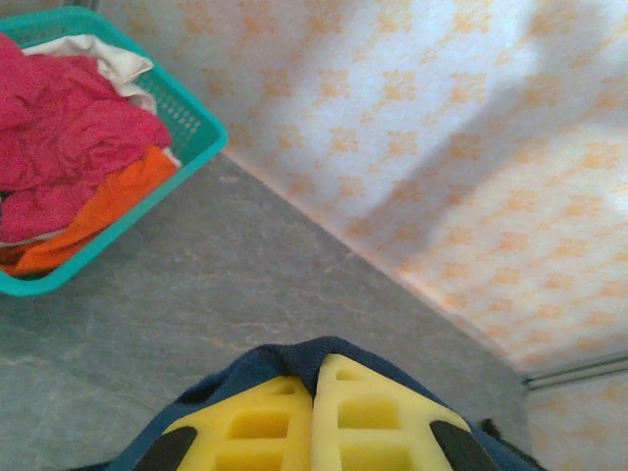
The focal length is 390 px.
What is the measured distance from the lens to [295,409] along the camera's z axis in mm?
69

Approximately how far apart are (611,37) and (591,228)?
31.0 cm

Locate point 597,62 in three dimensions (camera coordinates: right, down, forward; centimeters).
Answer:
(36.0, -21.8, 47.9)

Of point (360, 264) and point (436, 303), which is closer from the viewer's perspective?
point (360, 264)

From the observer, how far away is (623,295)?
2.381 feet

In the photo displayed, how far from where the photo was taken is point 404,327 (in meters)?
0.753

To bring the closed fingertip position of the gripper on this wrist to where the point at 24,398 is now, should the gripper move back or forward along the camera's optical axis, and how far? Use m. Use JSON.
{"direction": "forward", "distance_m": 0.275}

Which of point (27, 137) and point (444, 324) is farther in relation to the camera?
point (444, 324)

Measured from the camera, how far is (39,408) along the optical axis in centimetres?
37.1

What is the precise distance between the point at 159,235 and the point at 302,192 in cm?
29.1

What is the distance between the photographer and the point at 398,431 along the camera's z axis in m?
0.061

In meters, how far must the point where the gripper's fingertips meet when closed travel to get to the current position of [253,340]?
0.471

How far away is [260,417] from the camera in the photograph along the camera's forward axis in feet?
0.232

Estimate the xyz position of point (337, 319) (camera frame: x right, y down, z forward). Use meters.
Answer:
(0.047, 0.141, 0.658)

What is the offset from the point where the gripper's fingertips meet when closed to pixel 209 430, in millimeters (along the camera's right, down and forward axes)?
(-17, -3, -31)

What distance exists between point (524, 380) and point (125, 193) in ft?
3.255

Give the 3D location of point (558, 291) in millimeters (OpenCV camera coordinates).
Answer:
(493, 110, 756)

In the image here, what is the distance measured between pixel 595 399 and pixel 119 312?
0.974 meters

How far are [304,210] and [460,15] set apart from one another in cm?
40.0

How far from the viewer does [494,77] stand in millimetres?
518

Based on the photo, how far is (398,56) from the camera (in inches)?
20.86

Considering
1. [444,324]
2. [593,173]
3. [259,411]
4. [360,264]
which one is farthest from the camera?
[444,324]

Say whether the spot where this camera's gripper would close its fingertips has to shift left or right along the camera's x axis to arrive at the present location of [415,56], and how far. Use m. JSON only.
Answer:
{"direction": "right", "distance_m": 0.144}

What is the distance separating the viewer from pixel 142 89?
0.555 m

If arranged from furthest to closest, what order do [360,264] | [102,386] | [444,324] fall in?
[444,324], [360,264], [102,386]

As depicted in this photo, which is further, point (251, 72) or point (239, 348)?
point (251, 72)

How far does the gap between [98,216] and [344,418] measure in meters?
0.421
